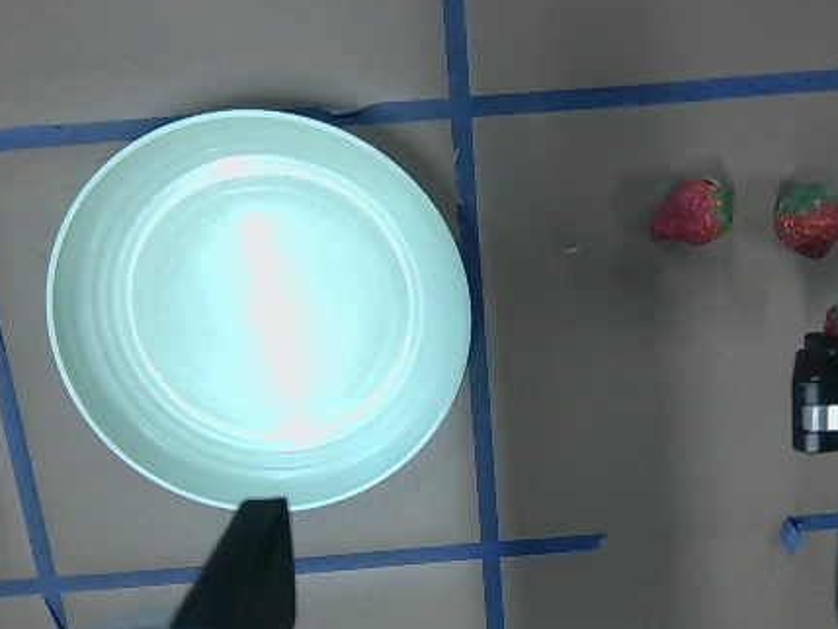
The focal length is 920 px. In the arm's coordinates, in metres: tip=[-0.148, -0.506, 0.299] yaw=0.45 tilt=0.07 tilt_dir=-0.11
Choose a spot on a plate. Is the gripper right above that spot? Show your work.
Plate: at (258, 293)
Spot straight below the gripper: (498, 234)
Error right in the image ≈ -0.117 m
Error up in the image ≈ -0.026 m
Image right, in the arm's axes = (cos(yaw), sin(yaw)) = (cos(0.45), sin(0.45)) = (0.900, 0.435)
Image up, in the arm's axes = (-sin(yaw), cos(yaw)) = (-0.435, 0.900)
Move = error right * image right + error up * image up = -0.117 * (0.900, 0.435) + (-0.026) * (-0.435, 0.900) = (-0.094, -0.074) m
Goal = tip + move = (-0.148, -0.506) + (-0.094, -0.074) = (-0.242, -0.580) m
Length of the move = sqrt((-0.094)^2 + (-0.074)^2) = 0.120 m
Lined up (within 0.02 m)? 0.120 >= 0.02, so no
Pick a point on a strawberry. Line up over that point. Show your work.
Strawberry: at (698, 215)
Spot straight below the gripper: (498, 234)
Error right in the image ≈ 0.092 m
Error up in the image ≈ 0.011 m
Image right, in the arm's axes = (cos(yaw), sin(yaw)) = (cos(0.45), sin(0.45)) = (0.900, 0.435)
Image up, in the arm's axes = (-sin(yaw), cos(yaw)) = (-0.435, 0.900)
Move = error right * image right + error up * image up = 0.092 * (0.900, 0.435) + 0.011 * (-0.435, 0.900) = (0.078, 0.050) m
Goal = tip + move = (-0.148, -0.506) + (0.078, 0.050) = (-0.070, -0.456) m
Length of the move = sqrt(0.078^2 + 0.050^2) = 0.093 m
Lined up already (within 0.02 m)? 0.093 >= 0.02, so no
